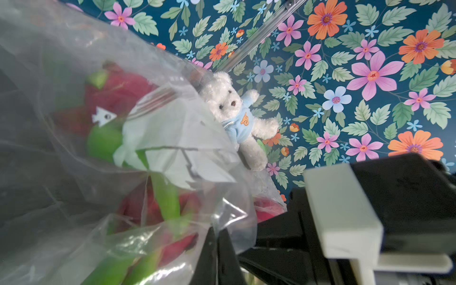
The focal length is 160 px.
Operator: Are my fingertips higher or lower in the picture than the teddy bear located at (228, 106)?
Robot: lower
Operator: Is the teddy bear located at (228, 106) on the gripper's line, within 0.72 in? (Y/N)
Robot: N
